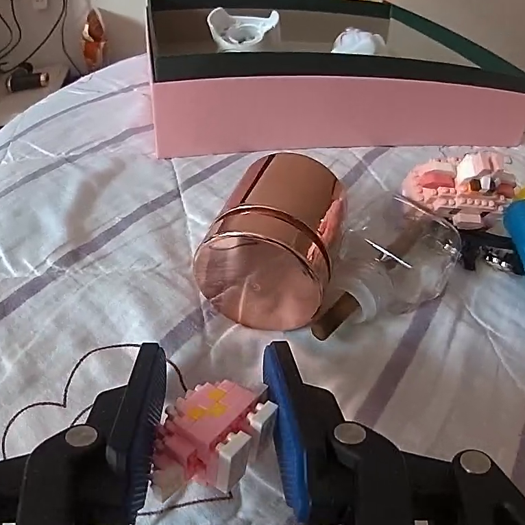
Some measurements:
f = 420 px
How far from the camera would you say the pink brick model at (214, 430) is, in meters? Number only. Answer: 0.086
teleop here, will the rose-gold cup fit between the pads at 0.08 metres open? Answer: Yes.
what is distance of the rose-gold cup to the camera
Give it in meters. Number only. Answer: 0.128
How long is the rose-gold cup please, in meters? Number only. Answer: 0.066
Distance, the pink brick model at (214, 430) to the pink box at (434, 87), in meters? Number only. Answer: 0.241
